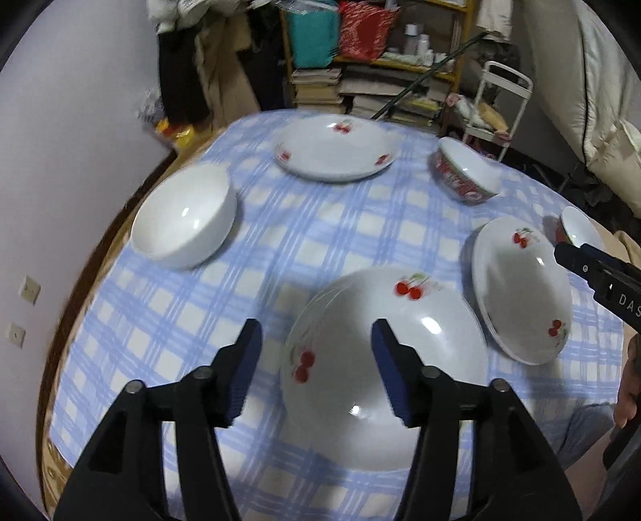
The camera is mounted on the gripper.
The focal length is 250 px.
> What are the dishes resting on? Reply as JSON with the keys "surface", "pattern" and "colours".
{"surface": "table covered with a cloth", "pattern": "checked", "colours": ["blue", "white"]}
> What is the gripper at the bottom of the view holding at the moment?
Nothing; its jaws look empty.
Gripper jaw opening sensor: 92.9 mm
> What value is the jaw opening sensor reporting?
The jaw opening sensor reports 92.9 mm.
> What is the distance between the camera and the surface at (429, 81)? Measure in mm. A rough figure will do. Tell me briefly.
735 millimeters.
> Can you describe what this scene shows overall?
Several white dishes, most of them decorated with red cherries or a red pattern, are spread out on a table with a checked cloth. Black gripper jaws reach in from the bottom of the view, and part of another black device and a person's hand show at the right. Behind the table are shelves with papers, bags and bottles, next to a pale wall.
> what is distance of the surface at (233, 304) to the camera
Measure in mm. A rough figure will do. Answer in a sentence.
Its depth is about 238 millimeters.
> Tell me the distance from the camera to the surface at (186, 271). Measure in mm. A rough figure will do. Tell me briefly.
Roughly 262 millimeters from the viewpoint.
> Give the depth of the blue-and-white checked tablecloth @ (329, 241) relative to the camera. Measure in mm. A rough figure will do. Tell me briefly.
Maybe 272 millimeters.
